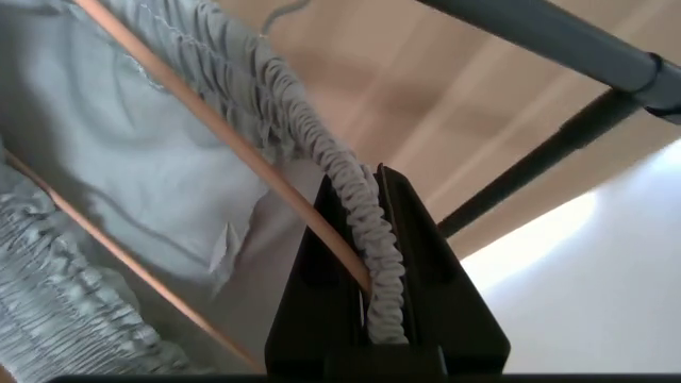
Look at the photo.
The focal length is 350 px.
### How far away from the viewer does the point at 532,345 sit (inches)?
40.9 inches

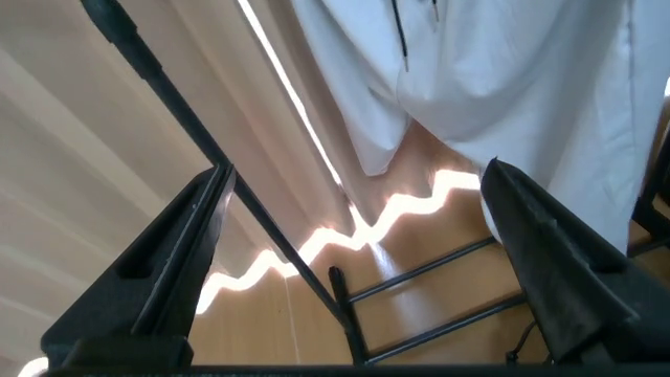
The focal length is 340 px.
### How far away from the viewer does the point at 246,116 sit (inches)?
30.3 inches

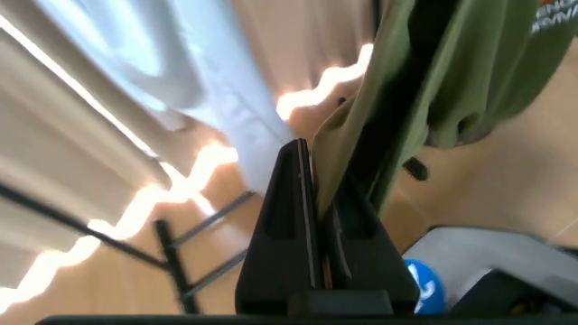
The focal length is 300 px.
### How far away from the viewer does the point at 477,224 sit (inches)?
29.3 inches

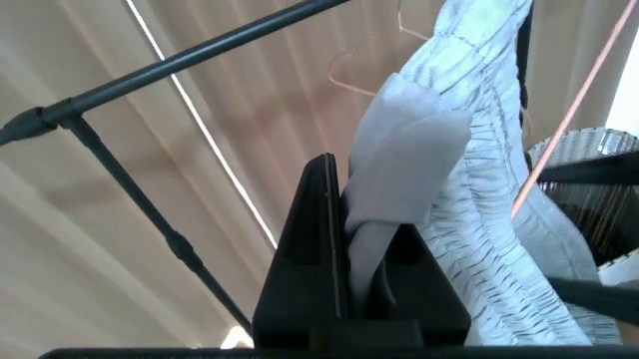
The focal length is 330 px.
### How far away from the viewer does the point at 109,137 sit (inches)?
28.2 inches

